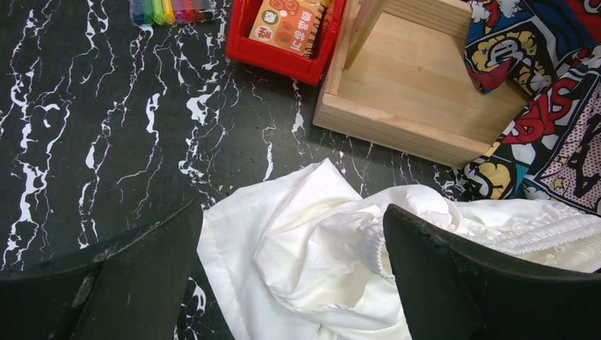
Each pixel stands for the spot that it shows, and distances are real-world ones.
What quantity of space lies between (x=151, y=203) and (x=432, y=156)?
34.6 cm

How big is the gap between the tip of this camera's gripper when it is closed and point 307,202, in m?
0.183

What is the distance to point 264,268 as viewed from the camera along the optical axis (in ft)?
0.961

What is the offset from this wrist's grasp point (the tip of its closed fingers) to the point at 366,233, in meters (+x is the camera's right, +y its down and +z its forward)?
(0.060, 0.031, 0.097)

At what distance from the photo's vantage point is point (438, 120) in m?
0.425

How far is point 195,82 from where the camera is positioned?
38.4 cm

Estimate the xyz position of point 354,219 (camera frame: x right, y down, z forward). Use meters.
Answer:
(0.053, 0.041, 0.270)

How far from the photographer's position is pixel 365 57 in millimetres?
433

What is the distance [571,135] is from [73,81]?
0.594 metres

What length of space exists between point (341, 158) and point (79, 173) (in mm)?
300

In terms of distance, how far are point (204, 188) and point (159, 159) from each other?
6.2 cm

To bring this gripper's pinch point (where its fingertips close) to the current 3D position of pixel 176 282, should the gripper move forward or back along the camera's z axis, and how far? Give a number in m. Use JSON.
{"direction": "back", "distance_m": 0.031}

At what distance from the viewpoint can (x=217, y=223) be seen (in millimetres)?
330

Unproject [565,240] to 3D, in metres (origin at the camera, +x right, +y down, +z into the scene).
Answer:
(0.246, 0.061, 0.275)

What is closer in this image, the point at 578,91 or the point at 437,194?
the point at 437,194

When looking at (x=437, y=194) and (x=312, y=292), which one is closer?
(x=312, y=292)

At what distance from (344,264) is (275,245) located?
68 millimetres

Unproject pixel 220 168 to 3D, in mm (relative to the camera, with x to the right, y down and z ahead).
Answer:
(-86, -5, 357)

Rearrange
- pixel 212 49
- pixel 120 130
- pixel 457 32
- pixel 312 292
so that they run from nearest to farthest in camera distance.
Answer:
pixel 312 292
pixel 120 130
pixel 212 49
pixel 457 32

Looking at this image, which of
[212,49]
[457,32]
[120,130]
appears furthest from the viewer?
[457,32]

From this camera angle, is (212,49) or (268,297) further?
(212,49)

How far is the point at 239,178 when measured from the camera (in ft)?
1.171

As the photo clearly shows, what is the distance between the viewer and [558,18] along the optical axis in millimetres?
424

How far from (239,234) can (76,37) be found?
1.040 ft

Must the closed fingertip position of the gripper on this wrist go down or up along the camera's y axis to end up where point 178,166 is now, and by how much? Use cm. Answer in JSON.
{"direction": "up", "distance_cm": 2.6}

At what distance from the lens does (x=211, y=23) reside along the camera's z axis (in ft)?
1.357

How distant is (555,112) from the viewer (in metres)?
0.371
